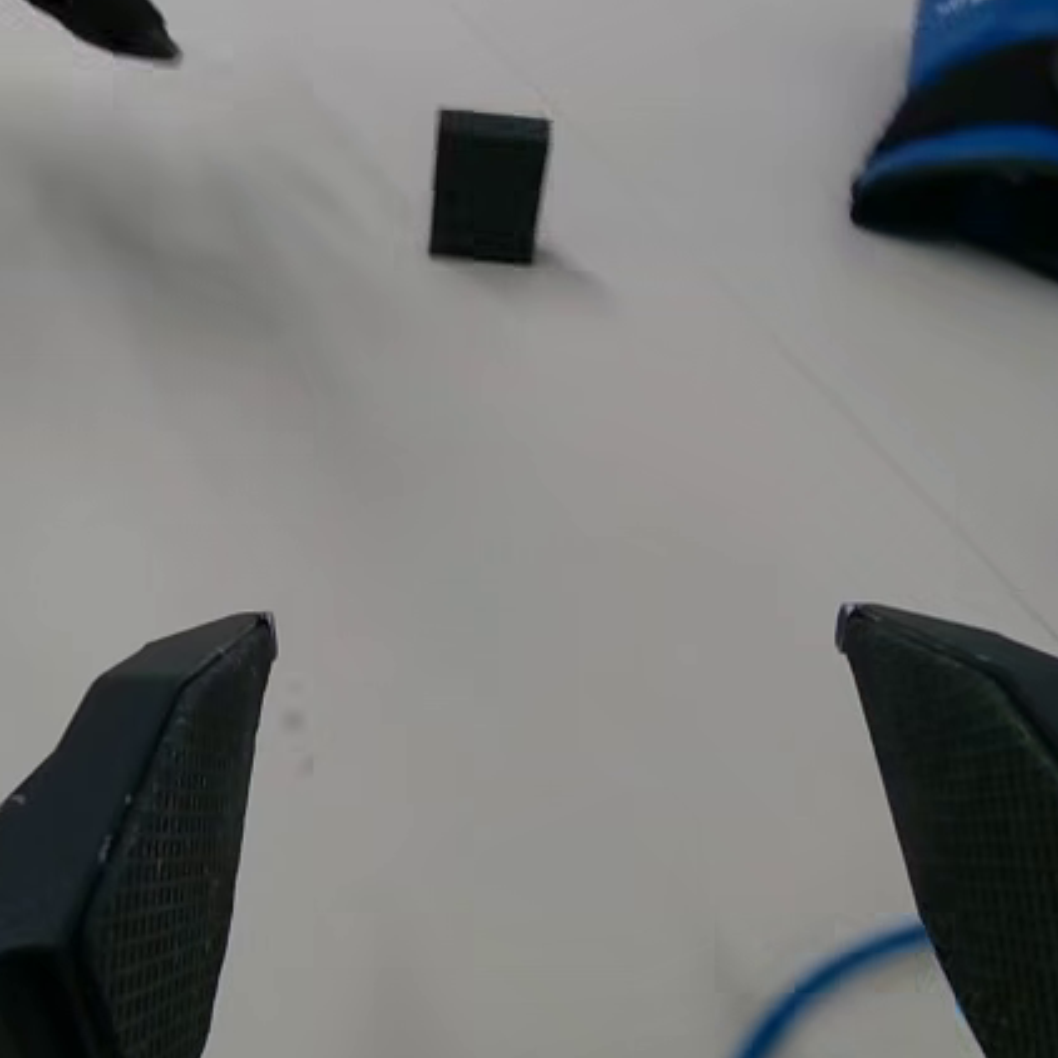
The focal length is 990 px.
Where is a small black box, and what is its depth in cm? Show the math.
Position in the image: (487, 156)
Opposite edges: (482, 260), (496, 115)
Apparent span = sqrt((496 - 482)^2 + (260 - 115)^2) = 146 px
Real span: about 5.2 cm
Distance from the camera = focal length * real span / apparent span = 990 * 5.2 / 146 = 35.3 cm
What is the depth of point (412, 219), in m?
0.390
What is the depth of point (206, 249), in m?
0.362
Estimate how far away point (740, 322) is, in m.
0.372
